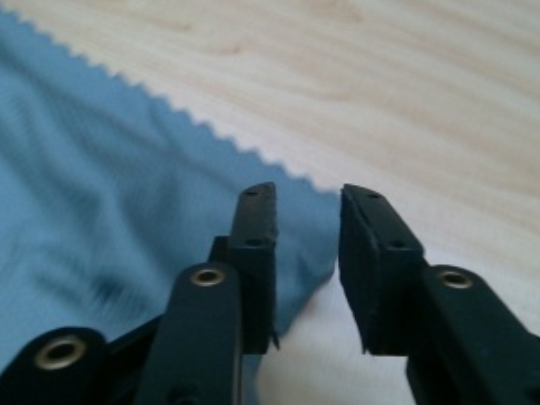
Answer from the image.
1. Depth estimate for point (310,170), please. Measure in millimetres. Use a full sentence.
The estimated depth of point (310,170) from the camera is 179 millimetres.
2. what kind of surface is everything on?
it's a pale surface with a wood grain look.
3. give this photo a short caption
gripper reaching for a blue cloth
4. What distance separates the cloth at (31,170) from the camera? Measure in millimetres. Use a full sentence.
From the lens, the cloth at (31,170) is about 172 millimetres away.
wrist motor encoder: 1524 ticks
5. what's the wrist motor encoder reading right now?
1524 ticks
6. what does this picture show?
a black two-fingered gripper is held open over the corner of a blue cloth with a zigzag edge, on a light wood-look surface.
